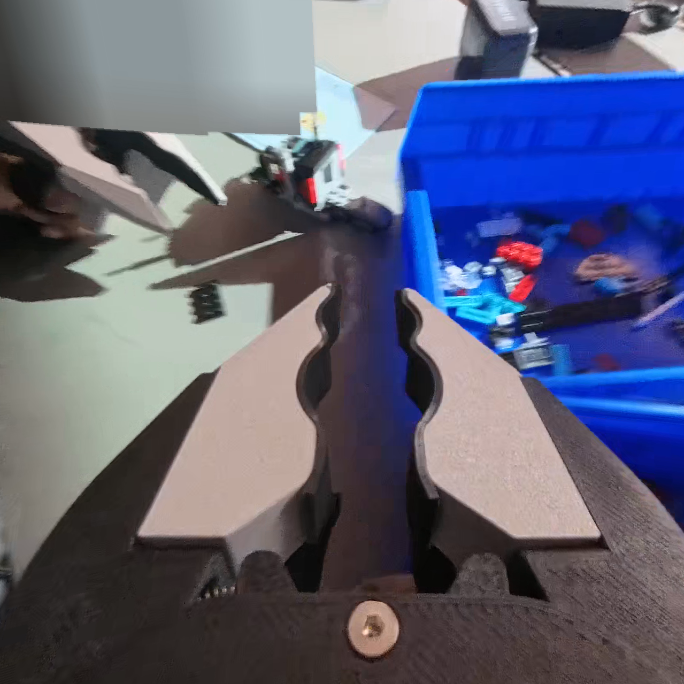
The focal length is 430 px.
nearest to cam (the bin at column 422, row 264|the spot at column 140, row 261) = the bin at column 422, row 264
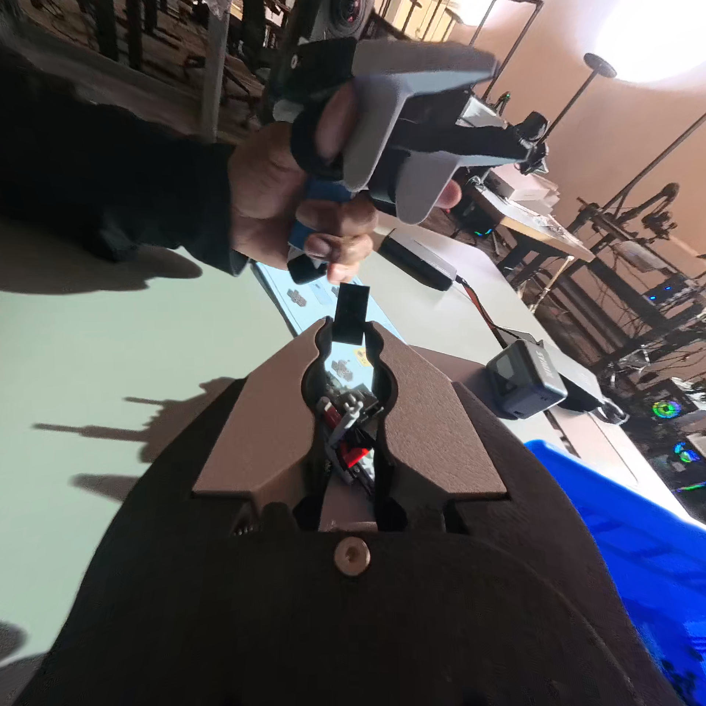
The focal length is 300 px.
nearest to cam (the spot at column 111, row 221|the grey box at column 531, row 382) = the spot at column 111, row 221
